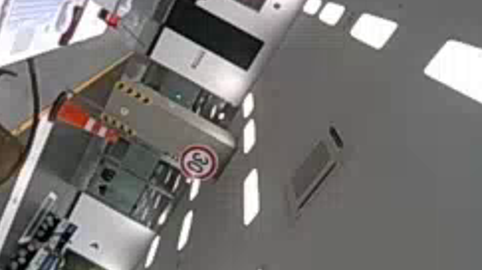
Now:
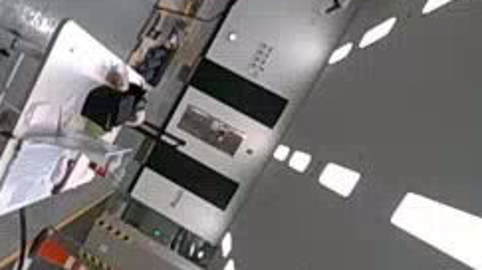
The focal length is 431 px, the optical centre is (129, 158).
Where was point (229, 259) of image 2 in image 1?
[249, 118]
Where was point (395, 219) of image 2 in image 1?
[429, 69]
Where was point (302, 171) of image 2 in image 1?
[333, 24]
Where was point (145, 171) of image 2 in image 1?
[165, 32]
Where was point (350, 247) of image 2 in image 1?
[375, 101]
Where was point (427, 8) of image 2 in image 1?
out of view
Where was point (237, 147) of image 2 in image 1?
[263, 2]
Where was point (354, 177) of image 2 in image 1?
[390, 27]
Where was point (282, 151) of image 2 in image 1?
[313, 4]
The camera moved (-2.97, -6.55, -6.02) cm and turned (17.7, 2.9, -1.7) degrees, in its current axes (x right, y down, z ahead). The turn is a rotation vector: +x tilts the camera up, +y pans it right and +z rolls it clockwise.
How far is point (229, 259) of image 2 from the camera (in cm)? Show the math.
Match in image 1: (249, 118)
Lens distortion: small
With the camera's turn undone = (249, 118) rotated by (-17.7, -2.9, 1.7) degrees = (227, 256)
Parallax in y = 256 - 259 = -3 px, too small to triangulate
Estimated depth ≈ 806.4 cm
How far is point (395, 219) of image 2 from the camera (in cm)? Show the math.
Match in image 1: (429, 69)
Lens distortion: small
With the camera's turn undone = (429, 69) rotated by (-17.7, -2.9, 1.7) degrees = (395, 212)
Parallax in y = 212 - 219 = -7 px, too small to triangulate
Estimated depth ≈ 328.7 cm
